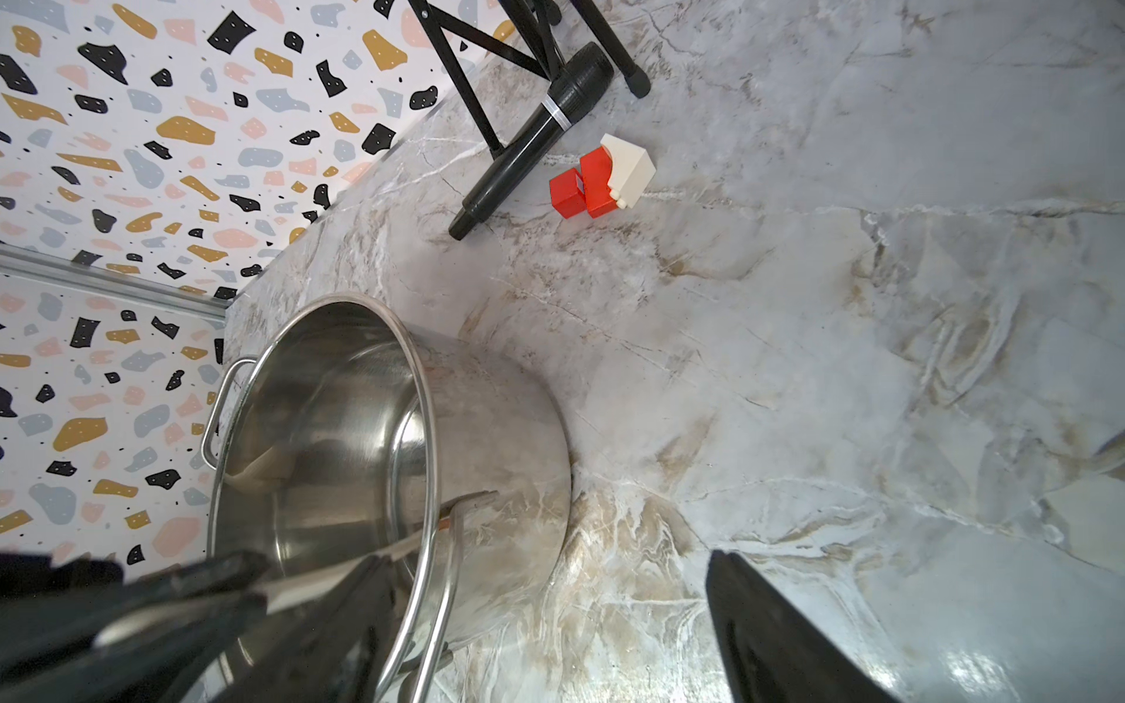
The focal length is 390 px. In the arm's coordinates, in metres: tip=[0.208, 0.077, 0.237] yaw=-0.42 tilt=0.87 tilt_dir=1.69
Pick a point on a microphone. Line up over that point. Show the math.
Microphone: at (576, 91)
Where the gripper would land: (722, 499)
Offset right in the picture: about -0.095 m
Offset up in the picture: about 0.347 m
Picture right, in the arm's axes = (cos(yaw), sin(yaw)) = (cos(-0.42), sin(-0.42)) = (0.913, -0.408)
Picture up, in the arm's axes = (-sin(yaw), cos(yaw)) = (0.408, 0.913)
Move = offset right * picture right + offset up * picture up = -0.095 * (0.913, -0.408) + 0.347 * (0.408, 0.913) = (0.055, 0.356) m
New position = tip + move = (0.208, 0.077) + (0.055, 0.356) = (0.263, 0.433) m
Distance to move = sqrt(0.055^2 + 0.356^2) = 0.360 m
Lined up before the move (within 0.02 m)? 0.360 >= 0.02, so no
